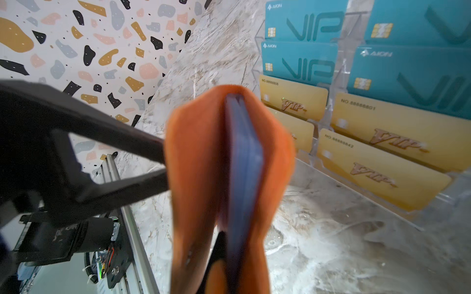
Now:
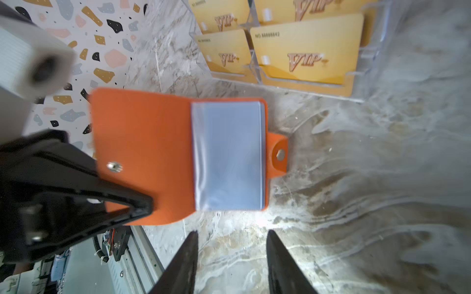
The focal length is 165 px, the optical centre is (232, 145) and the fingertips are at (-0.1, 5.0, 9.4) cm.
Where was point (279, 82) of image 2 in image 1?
[334, 175]
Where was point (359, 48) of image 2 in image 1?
[438, 193]
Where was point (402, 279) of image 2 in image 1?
out of view
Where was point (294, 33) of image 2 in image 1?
[368, 154]
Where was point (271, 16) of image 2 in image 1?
[346, 126]
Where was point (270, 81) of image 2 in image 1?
[324, 170]
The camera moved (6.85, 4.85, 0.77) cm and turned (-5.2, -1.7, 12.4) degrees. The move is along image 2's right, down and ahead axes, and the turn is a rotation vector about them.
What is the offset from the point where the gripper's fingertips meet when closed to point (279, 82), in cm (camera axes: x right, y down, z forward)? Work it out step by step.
Same point in image 1: (334, 175)
Lens distortion: small
With the camera's turn undone = (334, 175) rotated by (5.2, 1.7, -12.4) degrees = (343, 137)
Disparity in x = 343 − 279 = 64 px
Pixels from centre = 343 − 232 = 111 px
Depth = (focal length × move right − pixels from centre × move ahead) / disparity = (165 × 6.85 − 111 × 0.77) / 64 = (1130.25 − 85.47) / 64 = 1044.78 / 64 = 16.3 cm
Right of the camera ≈ 4.6 cm
Down from the camera ≈ -5.8 cm
From the fingertips = (right, down, depth) − fingertips = (4.6, -5.8, 16.3) − (-0.1, 5.0, 9.4) = (4.7, -10.8, 6.9) cm
If I closed now, would that point be between the fingertips? no
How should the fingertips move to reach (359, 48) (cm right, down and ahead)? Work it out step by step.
Same point in image 1: (438, 193)
Lens distortion: small
With the camera's turn undone = (438, 193) rotated by (5.2, 1.7, -12.4) degrees = (453, 132)
Disparity in x = 453 − 359 = 94 px
Pixels from centre = 453 − 232 = 221 px
Depth = (focal length × move right − pixels from centre × move ahead) / disparity = (165 × 6.85 − 221 × 0.77) / 94 = (1130.25 − 170.17) / 94 = 960.08 / 94 = 10.2 cm
Right of the camera ≈ 7.9 cm
Down from the camera ≈ -5.7 cm
From the fingertips = (right, down, depth) − fingertips = (7.9, -5.7, 10.2) − (-0.1, 5.0, 9.4) = (8.0, -10.7, 0.8) cm
If I closed now, would that point be between the fingertips? no
